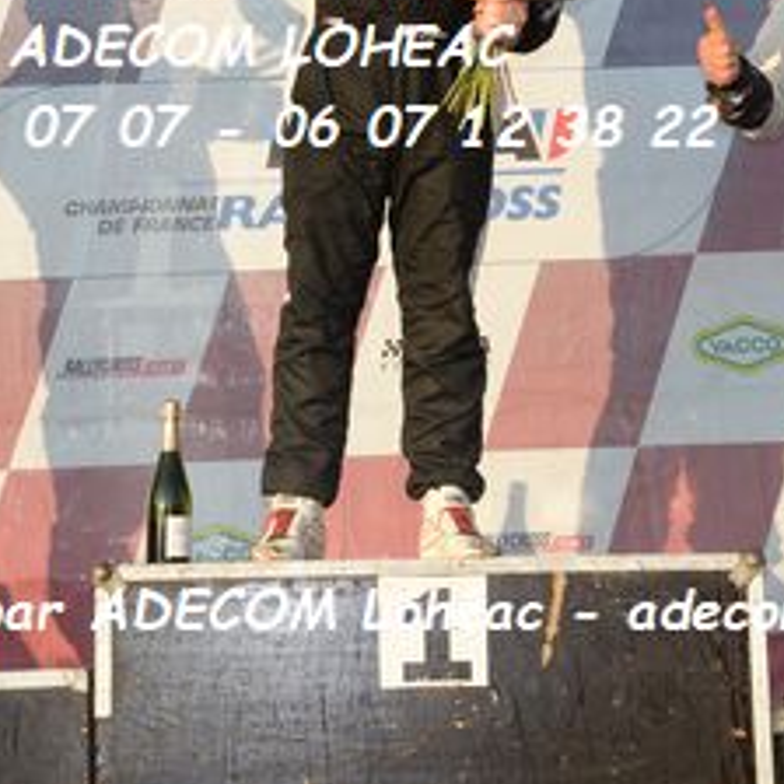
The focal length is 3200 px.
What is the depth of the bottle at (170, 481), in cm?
602.0
